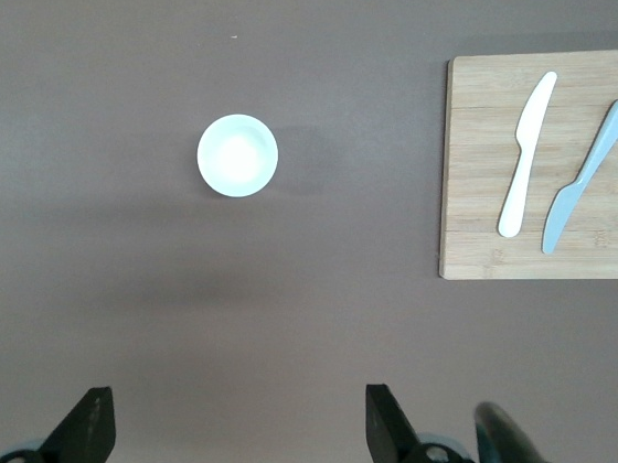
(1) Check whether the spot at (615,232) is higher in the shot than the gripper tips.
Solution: yes
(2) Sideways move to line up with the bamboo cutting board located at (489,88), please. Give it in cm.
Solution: right: 24.5
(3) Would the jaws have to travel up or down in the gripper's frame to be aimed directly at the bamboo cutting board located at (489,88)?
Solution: up
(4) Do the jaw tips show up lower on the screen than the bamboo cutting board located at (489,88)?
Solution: yes
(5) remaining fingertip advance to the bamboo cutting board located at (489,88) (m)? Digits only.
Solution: 0.298
